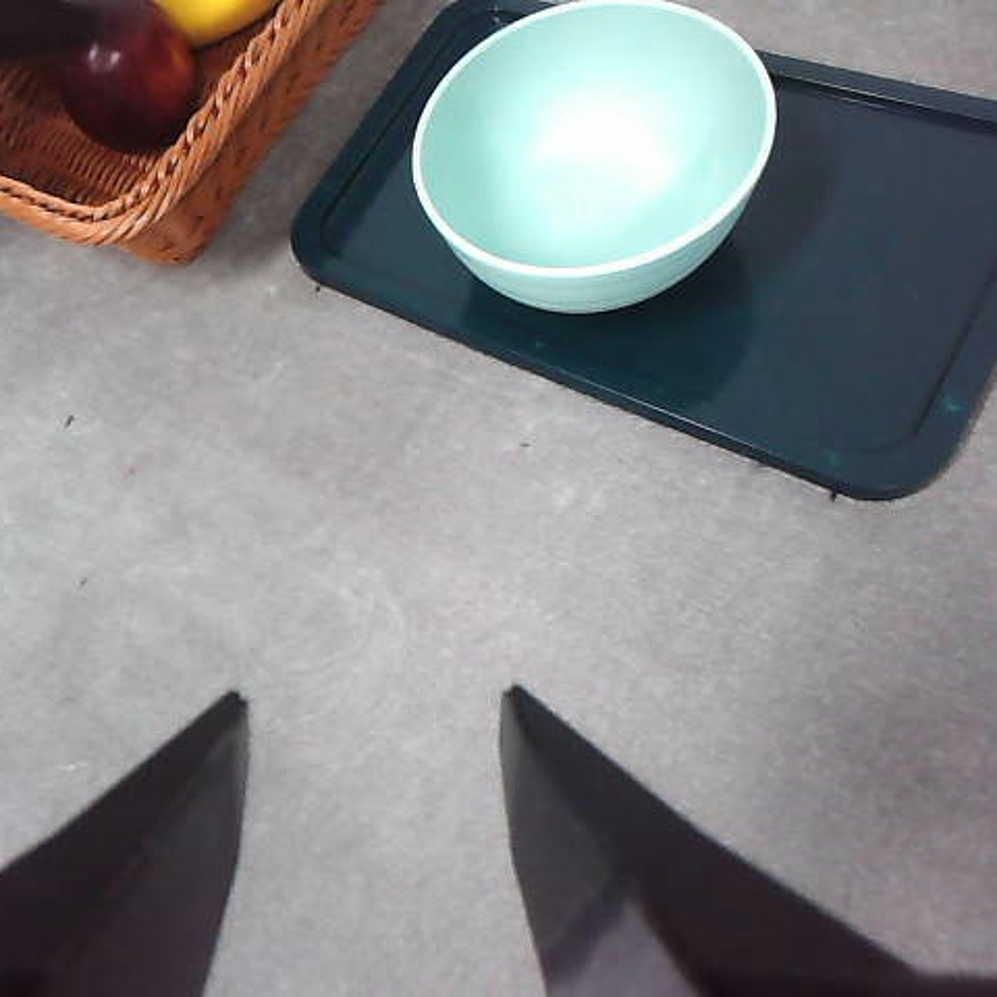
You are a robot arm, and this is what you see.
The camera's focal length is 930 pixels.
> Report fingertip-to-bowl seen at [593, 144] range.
Roughly 12.4 inches.
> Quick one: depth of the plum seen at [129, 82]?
Roughly 16.1 inches.
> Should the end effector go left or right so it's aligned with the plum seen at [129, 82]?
Left.
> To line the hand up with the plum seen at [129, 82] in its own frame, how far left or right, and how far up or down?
4.1 inches to the left; 3.6 inches up.
